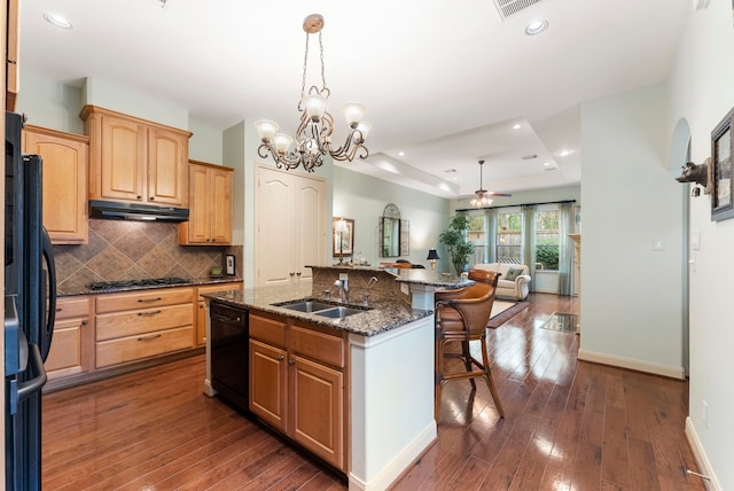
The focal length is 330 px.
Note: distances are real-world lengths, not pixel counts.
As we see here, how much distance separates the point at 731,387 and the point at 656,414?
4.07 ft

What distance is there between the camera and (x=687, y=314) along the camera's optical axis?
309 centimetres

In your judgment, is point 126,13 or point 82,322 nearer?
point 126,13

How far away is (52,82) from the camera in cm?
317

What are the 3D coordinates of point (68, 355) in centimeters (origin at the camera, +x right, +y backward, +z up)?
(-262, -287, -96)

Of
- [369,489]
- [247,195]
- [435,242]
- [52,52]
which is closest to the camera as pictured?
[369,489]

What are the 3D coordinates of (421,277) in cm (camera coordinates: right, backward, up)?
(41, -248, -24)

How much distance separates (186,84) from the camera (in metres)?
3.25

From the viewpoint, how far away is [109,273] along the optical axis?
3549 mm

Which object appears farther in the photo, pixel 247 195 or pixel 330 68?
pixel 247 195

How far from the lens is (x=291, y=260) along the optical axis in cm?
463

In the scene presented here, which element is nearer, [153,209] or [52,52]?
[52,52]

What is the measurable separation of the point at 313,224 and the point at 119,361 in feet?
9.04

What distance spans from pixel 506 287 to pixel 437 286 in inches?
240

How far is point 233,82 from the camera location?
3207 mm

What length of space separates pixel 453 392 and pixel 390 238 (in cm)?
536

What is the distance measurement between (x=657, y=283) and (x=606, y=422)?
1.68m

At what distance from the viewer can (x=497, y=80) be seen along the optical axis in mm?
3131

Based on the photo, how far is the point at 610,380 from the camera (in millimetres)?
3098

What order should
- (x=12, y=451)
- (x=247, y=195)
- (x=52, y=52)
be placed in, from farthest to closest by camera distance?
(x=247, y=195), (x=52, y=52), (x=12, y=451)

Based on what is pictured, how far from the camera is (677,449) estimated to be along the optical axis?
2.05 metres

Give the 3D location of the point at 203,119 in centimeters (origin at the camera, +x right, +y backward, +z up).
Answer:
(-206, -413, 158)

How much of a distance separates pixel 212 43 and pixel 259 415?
2.84 metres
